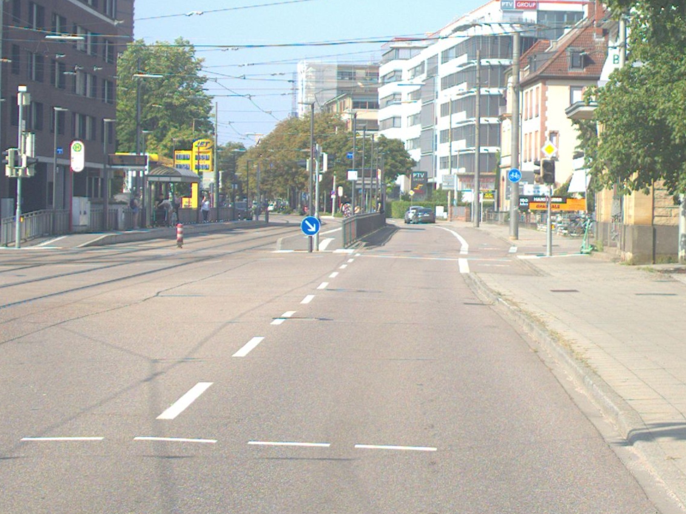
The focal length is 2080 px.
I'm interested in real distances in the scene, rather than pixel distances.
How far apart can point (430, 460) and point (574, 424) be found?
2.56m

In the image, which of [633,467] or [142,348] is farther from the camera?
[142,348]

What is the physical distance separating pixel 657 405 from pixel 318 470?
4124 millimetres

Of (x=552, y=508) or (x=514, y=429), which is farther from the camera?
(x=514, y=429)

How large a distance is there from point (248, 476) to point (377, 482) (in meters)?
0.70

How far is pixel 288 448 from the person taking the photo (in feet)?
41.9

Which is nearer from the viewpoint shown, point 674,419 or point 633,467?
point 633,467

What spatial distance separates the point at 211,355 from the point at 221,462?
329 inches

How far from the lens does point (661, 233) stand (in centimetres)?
5440

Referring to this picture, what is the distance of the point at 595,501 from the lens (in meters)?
10.8

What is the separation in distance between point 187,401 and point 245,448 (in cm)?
289

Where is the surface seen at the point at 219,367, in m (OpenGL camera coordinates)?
(-1.11, -0.99, -18.81)

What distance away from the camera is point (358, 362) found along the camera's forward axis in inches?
785

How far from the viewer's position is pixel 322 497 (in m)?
10.7

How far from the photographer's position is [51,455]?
1220 centimetres

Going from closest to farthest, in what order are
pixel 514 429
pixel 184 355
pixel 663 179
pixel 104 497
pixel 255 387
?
1. pixel 104 497
2. pixel 514 429
3. pixel 255 387
4. pixel 184 355
5. pixel 663 179

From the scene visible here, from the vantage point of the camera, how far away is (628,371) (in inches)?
716

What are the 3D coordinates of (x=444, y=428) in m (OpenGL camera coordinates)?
(0.69, -1.16, -14.10)

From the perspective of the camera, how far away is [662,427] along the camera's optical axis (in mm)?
13995

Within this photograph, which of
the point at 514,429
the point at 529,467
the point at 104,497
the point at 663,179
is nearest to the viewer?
the point at 104,497

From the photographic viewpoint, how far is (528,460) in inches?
493

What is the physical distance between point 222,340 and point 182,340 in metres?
0.43

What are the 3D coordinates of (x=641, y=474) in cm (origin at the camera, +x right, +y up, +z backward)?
(174, -126, -1209)
